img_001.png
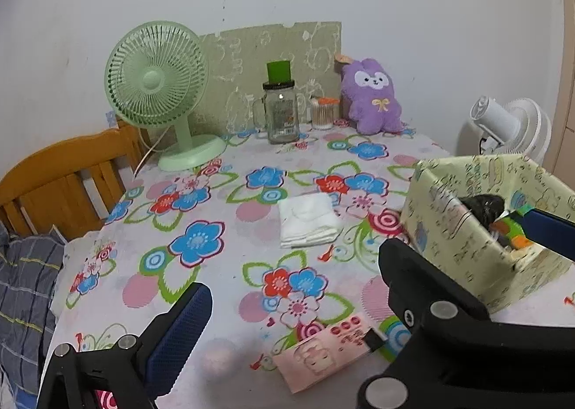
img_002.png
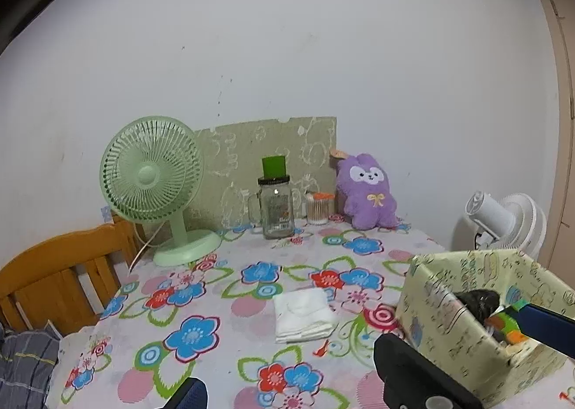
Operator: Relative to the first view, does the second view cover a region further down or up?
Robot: up
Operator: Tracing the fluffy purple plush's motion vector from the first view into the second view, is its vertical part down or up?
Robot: down
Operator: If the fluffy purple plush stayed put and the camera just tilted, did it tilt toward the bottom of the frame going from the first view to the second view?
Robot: no
